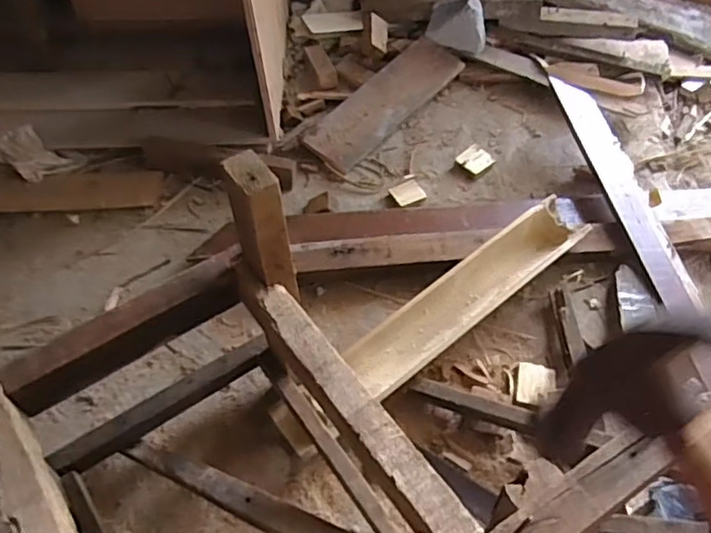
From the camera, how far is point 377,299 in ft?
3.291

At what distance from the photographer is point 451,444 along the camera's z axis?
0.842 m

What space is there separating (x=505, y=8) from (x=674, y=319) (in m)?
0.824

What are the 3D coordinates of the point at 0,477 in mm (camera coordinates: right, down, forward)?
(-310, 185, 552)

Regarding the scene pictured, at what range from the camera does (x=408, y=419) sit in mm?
869

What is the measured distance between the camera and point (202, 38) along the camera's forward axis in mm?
1355

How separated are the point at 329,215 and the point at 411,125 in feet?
1.024

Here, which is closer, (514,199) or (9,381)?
(9,381)

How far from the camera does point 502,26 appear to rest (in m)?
1.395

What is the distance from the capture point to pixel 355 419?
0.577 m

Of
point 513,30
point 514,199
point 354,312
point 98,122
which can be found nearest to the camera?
point 354,312

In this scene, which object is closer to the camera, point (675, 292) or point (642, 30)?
point (675, 292)

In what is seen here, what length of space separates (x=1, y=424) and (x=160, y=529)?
295 millimetres

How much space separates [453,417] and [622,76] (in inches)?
35.64

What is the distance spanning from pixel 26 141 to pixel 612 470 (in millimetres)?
1225

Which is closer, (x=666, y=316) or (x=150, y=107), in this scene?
(x=666, y=316)

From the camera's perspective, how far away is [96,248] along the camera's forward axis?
1.118 metres

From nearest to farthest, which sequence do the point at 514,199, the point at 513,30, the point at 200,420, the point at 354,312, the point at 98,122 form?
the point at 200,420 < the point at 354,312 < the point at 514,199 < the point at 98,122 < the point at 513,30

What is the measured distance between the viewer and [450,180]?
1.183 m

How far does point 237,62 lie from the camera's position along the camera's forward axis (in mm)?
1323

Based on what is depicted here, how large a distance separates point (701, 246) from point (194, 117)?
1009 millimetres

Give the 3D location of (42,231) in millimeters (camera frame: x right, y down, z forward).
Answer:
(-570, -64, 1147)

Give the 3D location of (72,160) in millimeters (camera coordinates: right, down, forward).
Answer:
(-563, -212, 1249)
